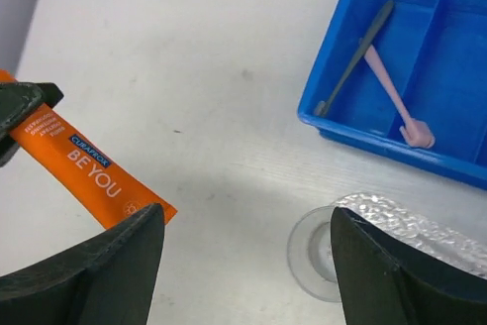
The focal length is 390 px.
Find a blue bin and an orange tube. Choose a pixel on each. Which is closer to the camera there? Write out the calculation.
Blue bin: at (474, 44), depth ≈ 42.4 cm
Orange tube: at (111, 194), depth ≈ 25.5 cm
Depths: 25.5 < 42.4
Closer: orange tube
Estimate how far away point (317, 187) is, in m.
0.471
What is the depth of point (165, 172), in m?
0.561
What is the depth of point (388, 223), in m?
0.432
